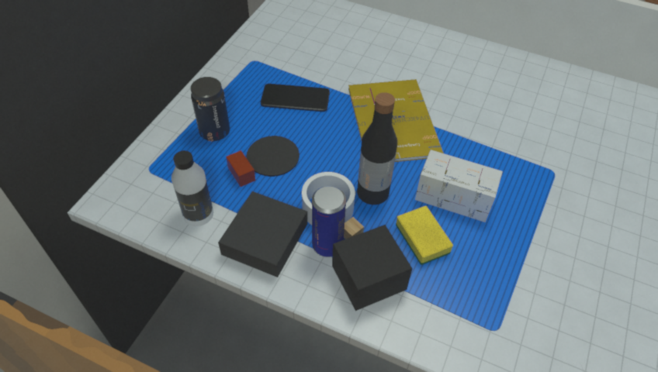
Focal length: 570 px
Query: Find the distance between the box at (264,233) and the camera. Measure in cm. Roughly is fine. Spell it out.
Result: ninety-four centimetres
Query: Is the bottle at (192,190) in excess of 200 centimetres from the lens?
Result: no
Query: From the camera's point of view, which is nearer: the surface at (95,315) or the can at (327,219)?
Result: the can at (327,219)
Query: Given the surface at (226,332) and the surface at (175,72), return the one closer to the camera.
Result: the surface at (175,72)
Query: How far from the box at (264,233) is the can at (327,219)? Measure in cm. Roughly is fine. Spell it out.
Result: thirteen centimetres
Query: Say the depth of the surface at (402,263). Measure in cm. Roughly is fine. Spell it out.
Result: eighty-seven centimetres
